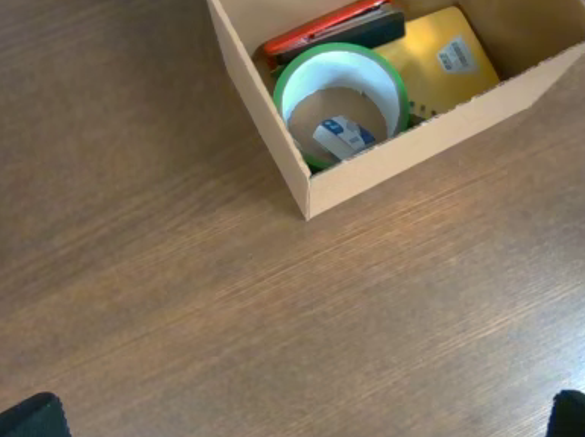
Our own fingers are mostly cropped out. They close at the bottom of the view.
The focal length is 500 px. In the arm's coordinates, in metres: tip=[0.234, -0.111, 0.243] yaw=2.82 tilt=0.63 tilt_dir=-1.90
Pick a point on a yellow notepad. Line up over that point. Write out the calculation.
Yellow notepad: at (439, 59)
Going straight down, the gripper lands at: (309, 354)
Gap right in the image ≈ 0.094 m
Gap up in the image ≈ 0.212 m
Image right, in the arm's axes = (cos(yaw), sin(yaw)) = (cos(2.82), sin(2.82)) = (-0.949, 0.316)
Image up, in the arm's axes = (-sin(yaw), cos(yaw)) = (-0.316, -0.949)
Move = gap right · image right + gap up · image up = 0.094 · (-0.949, 0.316) + 0.212 · (-0.316, -0.949) = (-0.156, -0.171) m
New position = tip + move = (0.234, -0.111) + (-0.156, -0.171) = (0.078, -0.282) m
Length of the move = √((-0.156)² + (-0.171)²) = 0.231 m
Lined up before the move (within 0.02 m)? 0.231 ≥ 0.02, so no
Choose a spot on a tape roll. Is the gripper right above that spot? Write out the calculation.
Tape roll: at (335, 66)
Going straight down, the gripper lands at: (309, 354)
Gap right in the image ≈ 0.017 m
Gap up in the image ≈ 0.200 m
Image right, in the arm's axes = (cos(yaw), sin(yaw)) = (cos(2.82), sin(2.82)) = (-0.949, 0.316)
Image up, in the arm's axes = (-sin(yaw), cos(yaw)) = (-0.316, -0.949)
Move = gap right · image right + gap up · image up = 0.017 · (-0.949, 0.316) + 0.200 · (-0.316, -0.949) = (-0.079, -0.184) m
New position = tip + move = (0.234, -0.111) + (-0.079, -0.184) = (0.155, -0.295) m
Length of the move = √((-0.079)² + (-0.184)²) = 0.200 m
Lined up (within 0.02 m)? 0.200 ≥ 0.02, so no
